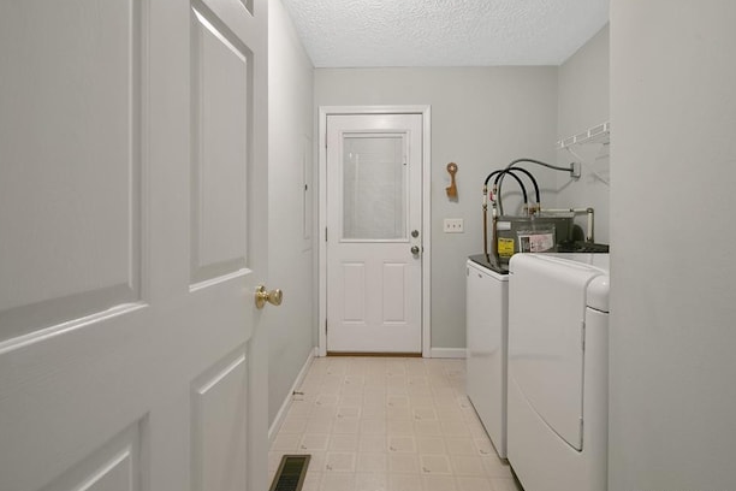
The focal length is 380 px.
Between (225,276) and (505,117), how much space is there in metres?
2.90

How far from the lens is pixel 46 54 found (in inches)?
16.4

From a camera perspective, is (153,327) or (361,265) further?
(361,265)

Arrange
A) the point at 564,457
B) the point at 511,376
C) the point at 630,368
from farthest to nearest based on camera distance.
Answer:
the point at 511,376, the point at 564,457, the point at 630,368

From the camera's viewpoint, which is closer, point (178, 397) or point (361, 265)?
point (178, 397)

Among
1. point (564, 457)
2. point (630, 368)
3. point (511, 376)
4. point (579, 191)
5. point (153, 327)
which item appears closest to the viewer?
point (153, 327)

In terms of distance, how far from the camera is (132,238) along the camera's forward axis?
0.56 metres

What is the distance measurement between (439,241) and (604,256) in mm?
1631

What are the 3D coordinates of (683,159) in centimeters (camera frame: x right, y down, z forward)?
(55, -15, 65)

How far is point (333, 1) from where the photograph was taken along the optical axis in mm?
2244

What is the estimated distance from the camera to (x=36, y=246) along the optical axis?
410 mm

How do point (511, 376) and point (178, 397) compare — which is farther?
point (511, 376)

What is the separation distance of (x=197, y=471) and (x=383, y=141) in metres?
2.80

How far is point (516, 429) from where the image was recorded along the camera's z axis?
152 cm

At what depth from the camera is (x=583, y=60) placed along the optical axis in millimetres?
2693

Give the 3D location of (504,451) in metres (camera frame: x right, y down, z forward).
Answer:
(0.62, 0.94, 1.72)

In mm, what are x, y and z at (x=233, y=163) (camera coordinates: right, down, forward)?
(-302, -186, 863)

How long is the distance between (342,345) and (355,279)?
57 cm

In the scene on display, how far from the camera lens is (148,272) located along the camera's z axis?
58cm

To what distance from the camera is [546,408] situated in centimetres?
124

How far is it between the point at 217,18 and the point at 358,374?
2.50m

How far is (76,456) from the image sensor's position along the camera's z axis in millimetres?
458

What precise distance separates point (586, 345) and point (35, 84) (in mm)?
1200
